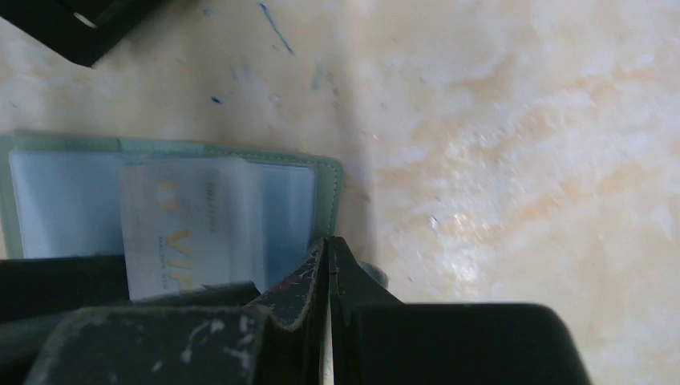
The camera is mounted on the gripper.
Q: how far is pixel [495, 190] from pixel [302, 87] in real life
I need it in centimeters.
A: 9.1
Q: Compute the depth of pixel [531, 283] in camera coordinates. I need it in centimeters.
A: 14.9
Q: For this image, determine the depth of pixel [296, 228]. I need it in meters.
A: 0.151
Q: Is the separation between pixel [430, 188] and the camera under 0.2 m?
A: Yes
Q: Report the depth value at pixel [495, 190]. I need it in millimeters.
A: 144
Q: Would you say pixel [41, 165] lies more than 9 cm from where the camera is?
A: Yes
